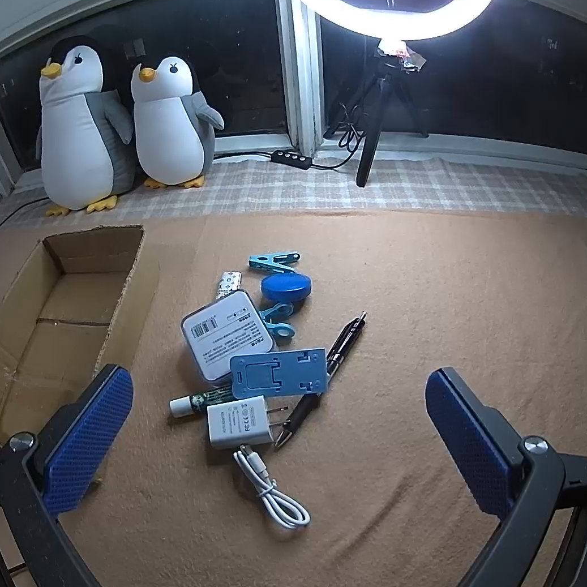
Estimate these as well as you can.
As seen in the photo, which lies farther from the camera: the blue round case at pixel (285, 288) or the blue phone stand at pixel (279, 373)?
The blue round case.
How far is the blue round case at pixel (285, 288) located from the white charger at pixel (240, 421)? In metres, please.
0.13 metres.
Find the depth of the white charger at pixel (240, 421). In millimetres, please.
246 millimetres.
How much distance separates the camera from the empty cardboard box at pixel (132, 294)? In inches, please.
12 inches.
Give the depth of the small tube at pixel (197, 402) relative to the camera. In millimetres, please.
268 millimetres.
